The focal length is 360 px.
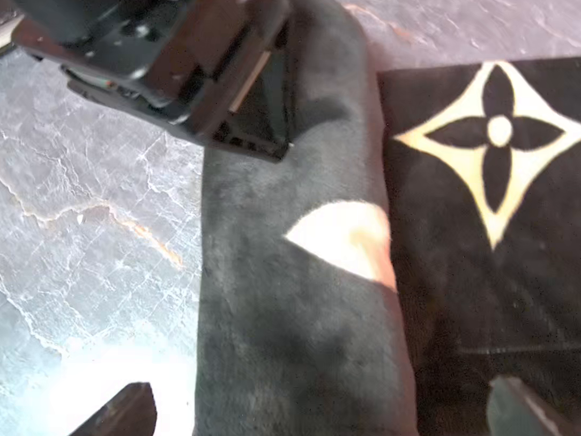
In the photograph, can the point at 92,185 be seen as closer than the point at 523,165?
No

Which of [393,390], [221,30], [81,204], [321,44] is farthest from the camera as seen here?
[81,204]

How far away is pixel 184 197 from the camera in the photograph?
278mm

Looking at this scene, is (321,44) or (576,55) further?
(576,55)

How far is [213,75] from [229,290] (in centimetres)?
8.8

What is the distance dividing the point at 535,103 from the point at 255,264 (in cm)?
25.9

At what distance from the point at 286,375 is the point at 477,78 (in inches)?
10.46

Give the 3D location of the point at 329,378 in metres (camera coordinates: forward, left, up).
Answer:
(0.149, -0.017, -0.060)

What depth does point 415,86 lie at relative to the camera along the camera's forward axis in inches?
11.31

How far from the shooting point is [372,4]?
333mm

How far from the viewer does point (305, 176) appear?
0.586ft

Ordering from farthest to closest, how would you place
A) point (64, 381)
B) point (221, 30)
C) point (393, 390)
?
point (64, 381)
point (393, 390)
point (221, 30)

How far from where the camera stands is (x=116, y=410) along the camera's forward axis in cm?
8.6

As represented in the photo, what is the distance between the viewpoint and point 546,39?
1.021ft

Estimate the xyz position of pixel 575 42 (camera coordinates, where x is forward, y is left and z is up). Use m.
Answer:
(0.308, -0.265, 0.152)

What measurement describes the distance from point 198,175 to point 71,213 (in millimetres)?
94

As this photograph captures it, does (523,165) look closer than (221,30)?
No

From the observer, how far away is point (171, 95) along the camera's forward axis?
0.390 ft

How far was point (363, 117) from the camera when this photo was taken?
19.2cm

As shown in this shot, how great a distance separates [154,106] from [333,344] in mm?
110

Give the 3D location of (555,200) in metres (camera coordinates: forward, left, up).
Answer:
(0.249, -0.194, 0.012)

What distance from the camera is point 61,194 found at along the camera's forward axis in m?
0.283

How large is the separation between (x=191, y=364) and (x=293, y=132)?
0.503ft
